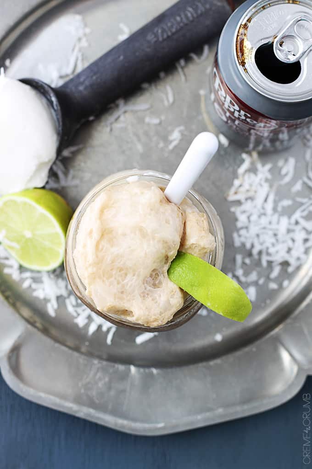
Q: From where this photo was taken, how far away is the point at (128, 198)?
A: 0.351m.
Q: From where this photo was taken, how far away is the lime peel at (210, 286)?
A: Looks like 0.333m.
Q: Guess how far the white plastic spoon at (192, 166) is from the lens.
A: The depth is 0.340m.
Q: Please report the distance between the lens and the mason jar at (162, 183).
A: 0.391m, roughly.
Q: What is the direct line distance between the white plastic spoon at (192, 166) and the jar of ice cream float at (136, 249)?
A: That's roughly 0.048m.
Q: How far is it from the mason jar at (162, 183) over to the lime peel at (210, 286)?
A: Looks like 0.081m.
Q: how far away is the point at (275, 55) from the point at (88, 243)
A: 0.142m or so.
